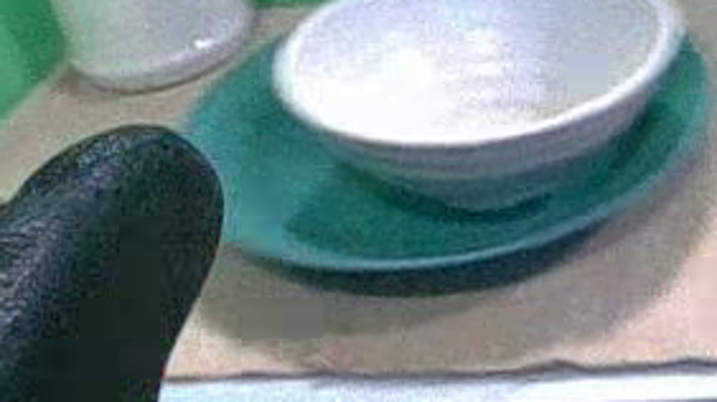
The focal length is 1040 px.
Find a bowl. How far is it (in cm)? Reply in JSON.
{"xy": [464, 80], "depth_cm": 44.9}
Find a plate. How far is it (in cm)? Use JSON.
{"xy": [301, 209], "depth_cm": 40.0}
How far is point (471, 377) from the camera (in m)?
0.331
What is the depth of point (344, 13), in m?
0.436
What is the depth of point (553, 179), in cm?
36.7
